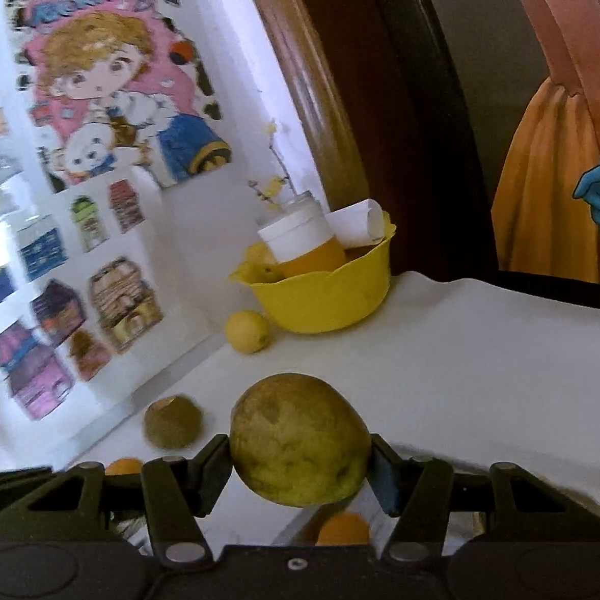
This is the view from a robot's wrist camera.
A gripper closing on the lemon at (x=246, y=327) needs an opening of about 5.7 cm.
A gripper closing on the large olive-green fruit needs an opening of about 4.7 cm.
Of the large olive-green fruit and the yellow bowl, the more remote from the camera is the yellow bowl.
